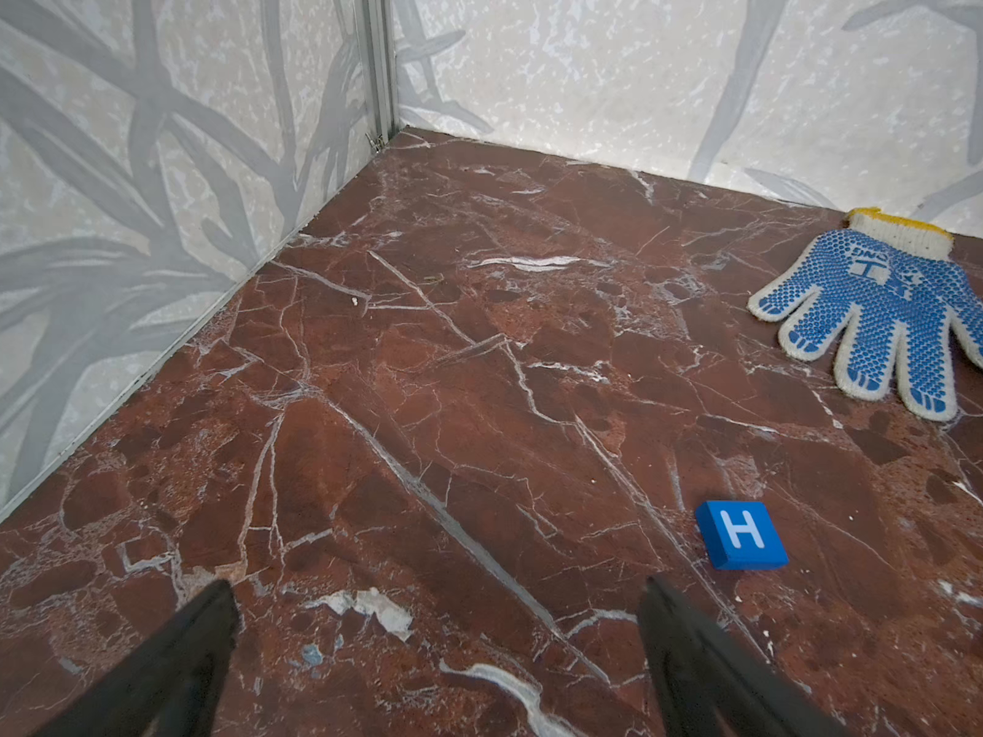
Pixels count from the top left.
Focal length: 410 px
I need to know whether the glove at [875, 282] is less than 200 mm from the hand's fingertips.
no
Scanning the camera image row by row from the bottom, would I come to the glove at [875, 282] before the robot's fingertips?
no
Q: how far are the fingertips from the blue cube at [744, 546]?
19.8 cm
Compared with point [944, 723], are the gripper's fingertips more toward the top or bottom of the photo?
top
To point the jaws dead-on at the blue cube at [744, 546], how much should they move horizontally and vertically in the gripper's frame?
right: 15.9 cm; down: 8.1 cm
